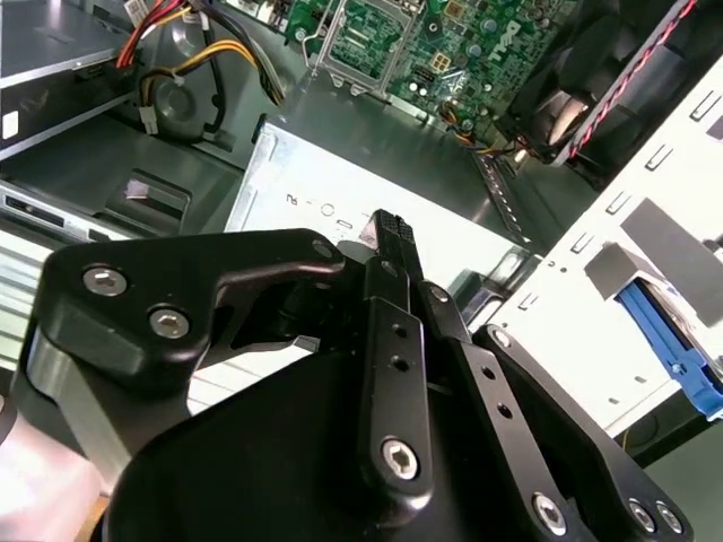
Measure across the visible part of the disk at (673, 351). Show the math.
Real size ≈ 2.6 cm
Opposite edges: (661, 360), (694, 338)
Size in pixels = √((694 - 661)² + (360 - 338)²) = 40 px
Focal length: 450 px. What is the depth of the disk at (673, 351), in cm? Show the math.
Depth = focal length × real size / size in pixels = 450 × 2.6 / 40 = 29.2 cm
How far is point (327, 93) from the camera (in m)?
0.27
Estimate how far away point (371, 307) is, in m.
0.10
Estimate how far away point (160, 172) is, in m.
0.30
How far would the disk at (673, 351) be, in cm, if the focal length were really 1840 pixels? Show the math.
Depth = focal length × real size / size in pixels = 1840 × 2.6 / 40 = 119.6 cm
